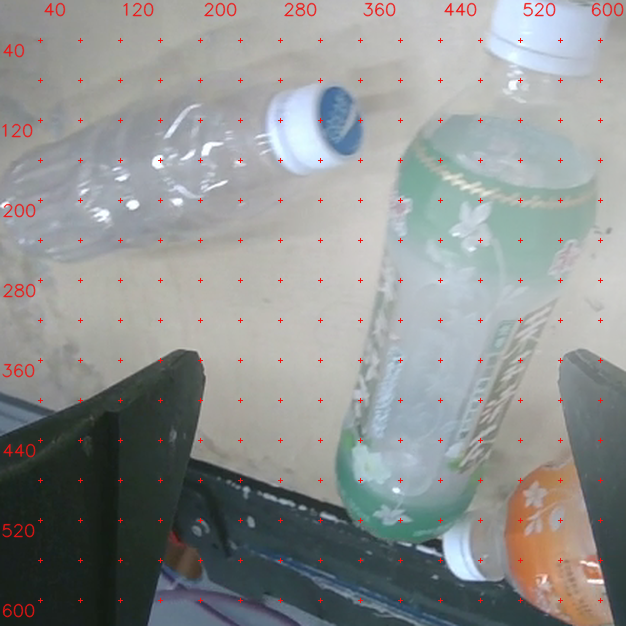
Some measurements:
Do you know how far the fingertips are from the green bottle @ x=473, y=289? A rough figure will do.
5 centimeters.
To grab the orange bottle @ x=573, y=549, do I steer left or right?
Right.
